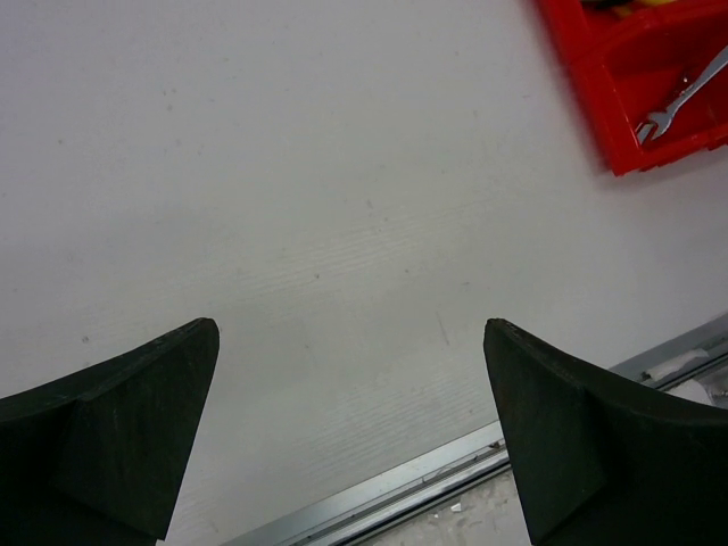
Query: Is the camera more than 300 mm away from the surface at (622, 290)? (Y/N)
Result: Y
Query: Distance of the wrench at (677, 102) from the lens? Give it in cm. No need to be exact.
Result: About 45 cm from the camera.
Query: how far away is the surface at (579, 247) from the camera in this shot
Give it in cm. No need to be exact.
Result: Roughly 42 cm.
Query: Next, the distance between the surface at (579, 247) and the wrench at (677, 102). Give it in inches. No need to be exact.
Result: I get 8 in.
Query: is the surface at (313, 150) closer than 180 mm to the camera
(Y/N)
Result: N
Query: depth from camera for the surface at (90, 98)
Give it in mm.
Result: Around 349 mm.
